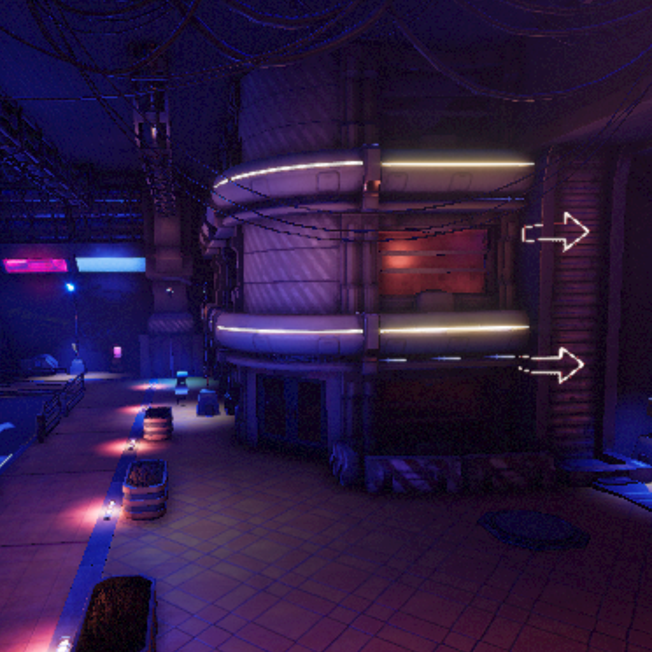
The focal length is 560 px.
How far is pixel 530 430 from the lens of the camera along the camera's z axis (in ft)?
58.3

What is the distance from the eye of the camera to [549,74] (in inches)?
651

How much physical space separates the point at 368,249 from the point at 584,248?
620 centimetres

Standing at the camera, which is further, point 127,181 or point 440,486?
point 127,181

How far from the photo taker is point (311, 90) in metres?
16.9

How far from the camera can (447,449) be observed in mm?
18311

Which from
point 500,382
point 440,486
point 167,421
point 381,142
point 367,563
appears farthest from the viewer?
point 167,421

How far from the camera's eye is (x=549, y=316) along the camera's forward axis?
17.4 meters

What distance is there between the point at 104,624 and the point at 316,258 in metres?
12.1

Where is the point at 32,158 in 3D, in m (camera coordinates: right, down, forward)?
(-9.94, -5.65, 17.80)

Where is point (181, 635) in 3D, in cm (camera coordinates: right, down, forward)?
(-232, 494, 851)

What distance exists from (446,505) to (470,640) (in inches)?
222

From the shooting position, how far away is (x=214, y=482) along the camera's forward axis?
1558 cm

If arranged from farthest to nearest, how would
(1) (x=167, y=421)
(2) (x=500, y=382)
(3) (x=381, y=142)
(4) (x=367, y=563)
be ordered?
(1) (x=167, y=421)
(2) (x=500, y=382)
(3) (x=381, y=142)
(4) (x=367, y=563)

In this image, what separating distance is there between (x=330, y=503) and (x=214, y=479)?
12.0 feet

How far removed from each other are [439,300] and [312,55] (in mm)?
9445

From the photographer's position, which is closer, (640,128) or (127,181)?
(640,128)

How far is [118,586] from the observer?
801cm

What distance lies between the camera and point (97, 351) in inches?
1454

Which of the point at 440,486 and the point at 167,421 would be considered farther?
the point at 167,421

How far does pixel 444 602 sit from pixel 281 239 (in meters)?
11.1

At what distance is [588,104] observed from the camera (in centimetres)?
1482

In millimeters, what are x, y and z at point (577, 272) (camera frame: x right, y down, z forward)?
(7128, -1512, 17821)
